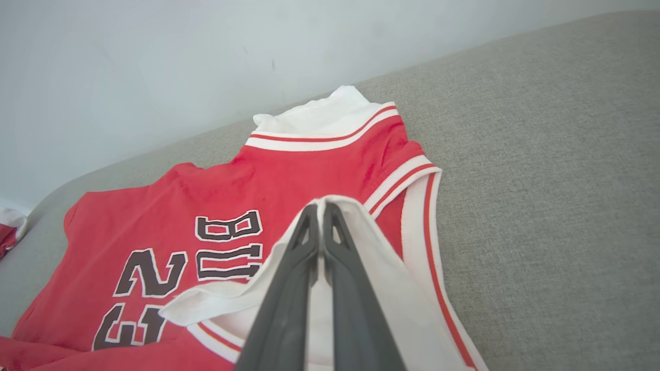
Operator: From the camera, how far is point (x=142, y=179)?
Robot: 14.5 in.
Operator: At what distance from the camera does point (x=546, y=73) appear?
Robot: 8.3 in.
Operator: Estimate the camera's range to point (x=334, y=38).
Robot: 15.7 in.
